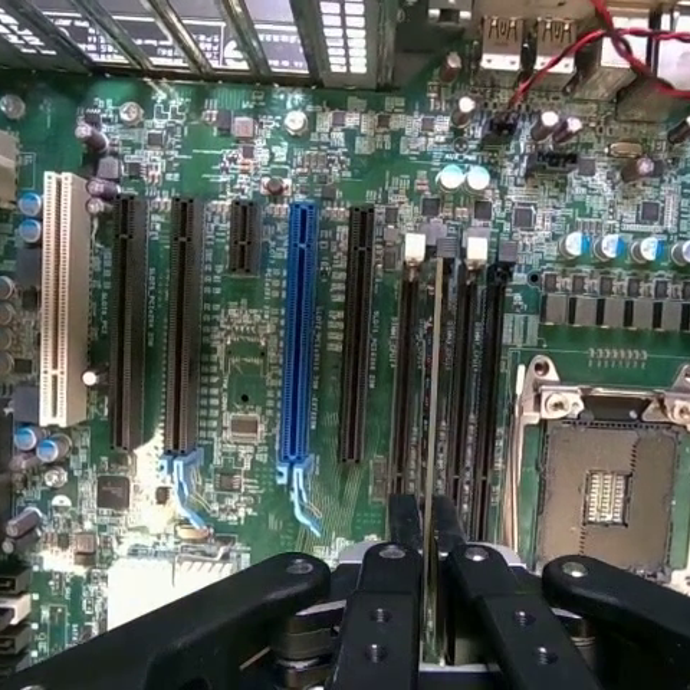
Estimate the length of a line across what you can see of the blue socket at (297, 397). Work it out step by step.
Actual span ≈ 10.7 cm
Endpoints: (297, 203), (297, 519)
Apparent span = 519 - 203 = 316 px
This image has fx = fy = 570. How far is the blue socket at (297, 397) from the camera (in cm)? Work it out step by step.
Distance = focal length * actual span / apparent span = 570 * 10.7 / 316 = 19.3 cm
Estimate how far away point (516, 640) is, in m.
0.079
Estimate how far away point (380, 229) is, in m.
0.201
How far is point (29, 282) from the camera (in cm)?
19.7
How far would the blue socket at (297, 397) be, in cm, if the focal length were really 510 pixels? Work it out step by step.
Distance = focal length * actual span / apparent span = 510 * 10.7 / 316 = 17.3 cm
